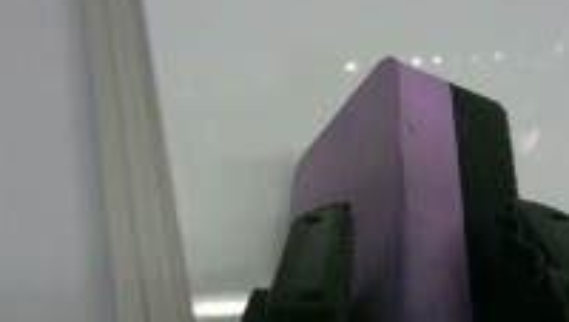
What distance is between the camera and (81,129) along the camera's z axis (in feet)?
0.62

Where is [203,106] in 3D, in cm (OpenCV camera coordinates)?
(-2.3, -1.5, 19.0)

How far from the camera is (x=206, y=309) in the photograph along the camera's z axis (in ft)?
0.50

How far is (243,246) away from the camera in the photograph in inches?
6.43

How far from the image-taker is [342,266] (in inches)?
3.50

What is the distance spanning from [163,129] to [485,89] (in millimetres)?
101

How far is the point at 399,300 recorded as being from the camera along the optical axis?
89 millimetres

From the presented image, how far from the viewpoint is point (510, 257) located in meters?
0.09

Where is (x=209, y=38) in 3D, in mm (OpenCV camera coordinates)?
(-23, -38, 206)

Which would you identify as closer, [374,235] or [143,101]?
[374,235]

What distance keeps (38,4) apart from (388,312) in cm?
17.1

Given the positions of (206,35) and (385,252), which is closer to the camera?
(385,252)

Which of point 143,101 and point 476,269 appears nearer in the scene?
point 476,269

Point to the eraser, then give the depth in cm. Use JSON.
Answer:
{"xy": [408, 246], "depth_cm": 9.3}

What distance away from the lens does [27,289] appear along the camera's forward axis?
0.16 meters

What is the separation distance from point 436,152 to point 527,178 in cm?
8.4

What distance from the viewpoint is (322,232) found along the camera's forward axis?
0.10m

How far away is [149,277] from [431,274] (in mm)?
85
